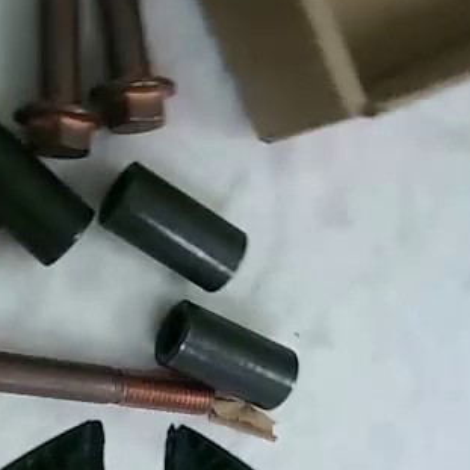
Question: Give me a length estimate for the sleeve. Give it in cm. Roughly is fine.
Answer: 4

Question: Estimate how far from the lens the bolt is. Give it in cm. Roughly is fine.
Answer: 17

Question: How much jaw opening does the sleeve require, in cm? Roughly is fine.
Answer: 2

Question: the depth at the sleeve, in cm? Roughly is fine.
Answer: 17

